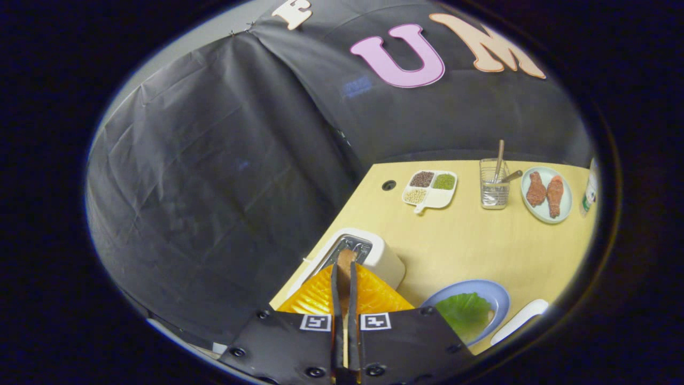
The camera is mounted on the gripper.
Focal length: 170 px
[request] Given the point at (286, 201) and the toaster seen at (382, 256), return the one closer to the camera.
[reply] toaster seen at (382, 256)
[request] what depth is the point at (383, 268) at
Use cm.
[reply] 26.3
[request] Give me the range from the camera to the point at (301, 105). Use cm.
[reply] 68.7
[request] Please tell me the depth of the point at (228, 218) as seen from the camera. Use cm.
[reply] 56.6
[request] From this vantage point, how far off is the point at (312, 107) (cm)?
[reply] 72.6
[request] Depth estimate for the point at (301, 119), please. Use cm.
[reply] 70.3
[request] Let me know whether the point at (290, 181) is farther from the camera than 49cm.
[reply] Yes.
